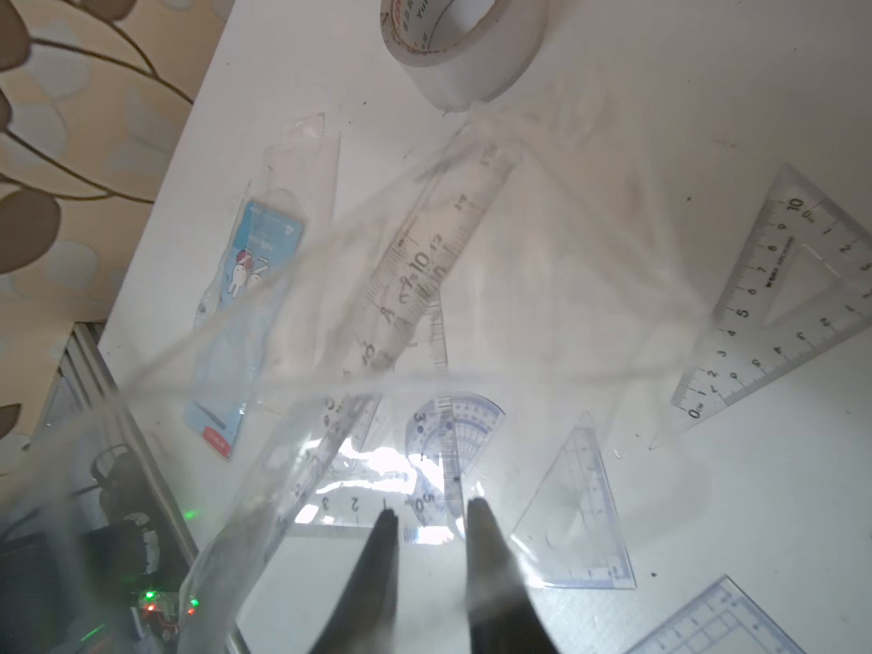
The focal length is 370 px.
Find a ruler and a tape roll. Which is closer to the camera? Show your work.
Ruler: pixel (425, 254), depth ≈ 25.6 cm
Tape roll: pixel (459, 50), depth ≈ 20.5 cm
Comparison: 20.5 < 25.6
Answer: tape roll
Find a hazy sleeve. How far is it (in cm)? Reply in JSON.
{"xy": [571, 238], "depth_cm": 21.1}
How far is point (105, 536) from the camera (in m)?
0.38
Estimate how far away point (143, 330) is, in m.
0.43
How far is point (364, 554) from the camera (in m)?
0.08
